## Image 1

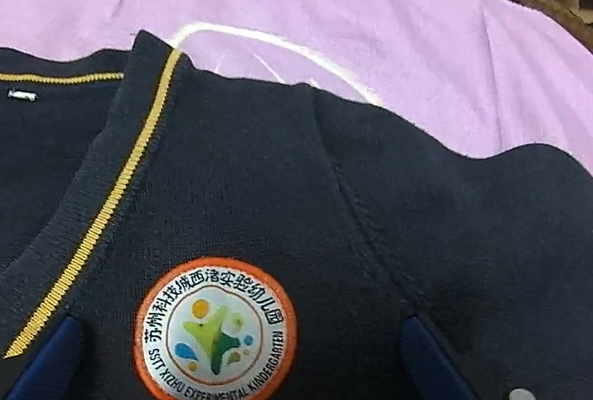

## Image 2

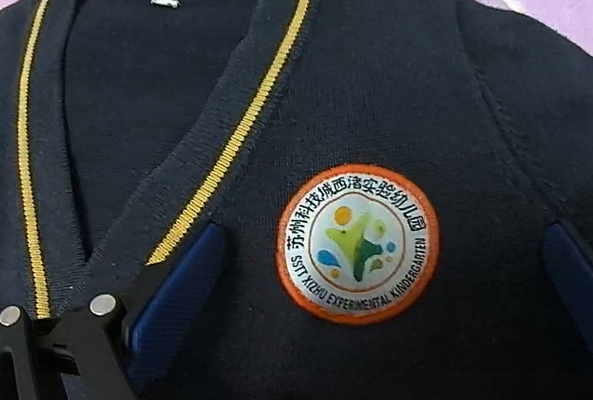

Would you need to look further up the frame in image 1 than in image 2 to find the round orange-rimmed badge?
no

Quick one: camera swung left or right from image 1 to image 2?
left

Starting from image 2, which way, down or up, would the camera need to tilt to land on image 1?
up

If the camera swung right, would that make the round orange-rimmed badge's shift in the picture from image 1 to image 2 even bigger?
no

